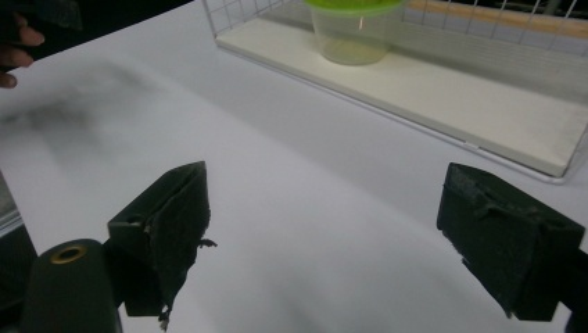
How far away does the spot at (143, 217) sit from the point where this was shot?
6.3 cm
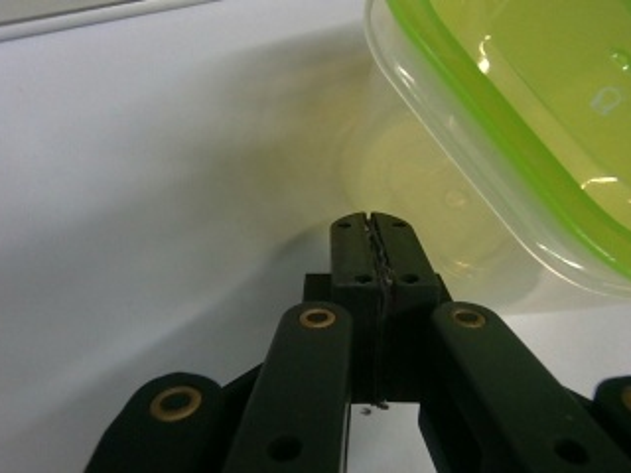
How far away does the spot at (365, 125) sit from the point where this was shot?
13.2 cm
